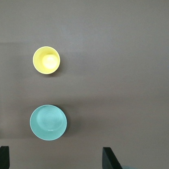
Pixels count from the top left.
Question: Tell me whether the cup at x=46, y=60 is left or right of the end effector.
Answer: left

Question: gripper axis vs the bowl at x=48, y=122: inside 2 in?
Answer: No

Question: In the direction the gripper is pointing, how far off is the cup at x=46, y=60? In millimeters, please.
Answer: 368

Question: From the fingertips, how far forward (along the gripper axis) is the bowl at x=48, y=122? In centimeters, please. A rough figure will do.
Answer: 39

